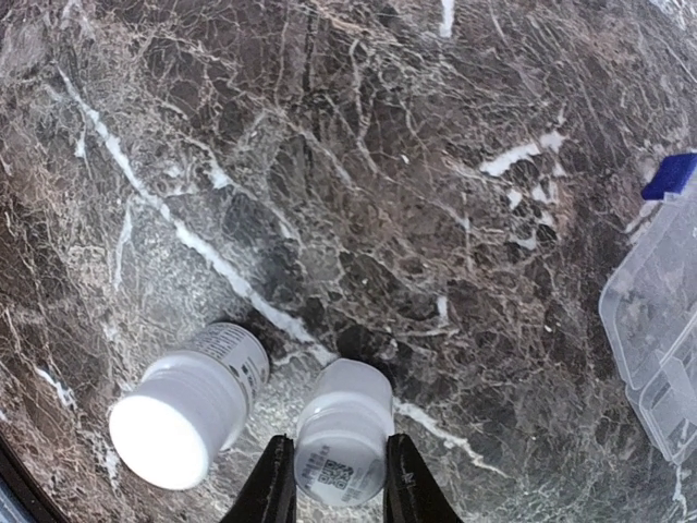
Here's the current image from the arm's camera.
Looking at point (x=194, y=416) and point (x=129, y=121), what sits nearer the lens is point (x=194, y=416).
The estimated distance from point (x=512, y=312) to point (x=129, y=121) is 17 cm.
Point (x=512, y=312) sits 13 cm from the camera.
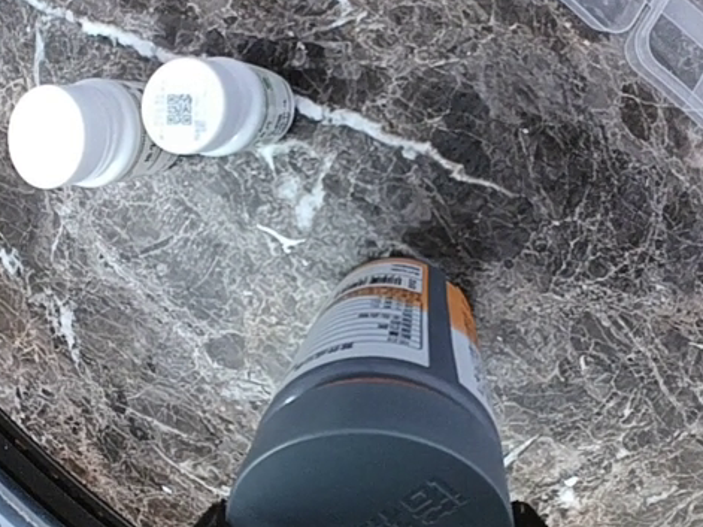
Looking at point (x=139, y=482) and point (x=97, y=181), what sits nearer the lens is point (x=97, y=181).
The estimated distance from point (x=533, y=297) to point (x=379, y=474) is 12 cm.
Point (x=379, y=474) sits 8 cm from the camera.
